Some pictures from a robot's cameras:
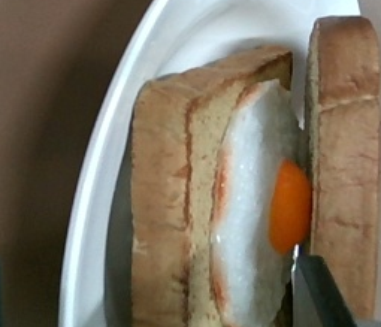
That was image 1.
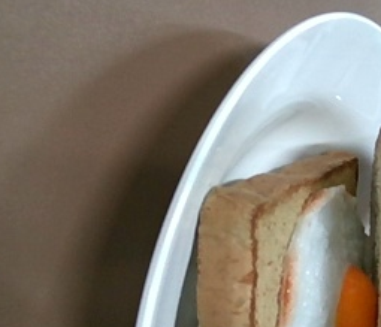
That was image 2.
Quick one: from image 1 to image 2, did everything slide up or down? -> down
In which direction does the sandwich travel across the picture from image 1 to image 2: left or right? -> right
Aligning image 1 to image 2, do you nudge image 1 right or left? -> right
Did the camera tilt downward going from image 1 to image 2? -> no
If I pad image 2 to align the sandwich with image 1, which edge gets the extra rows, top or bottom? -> bottom
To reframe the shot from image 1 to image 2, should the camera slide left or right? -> left
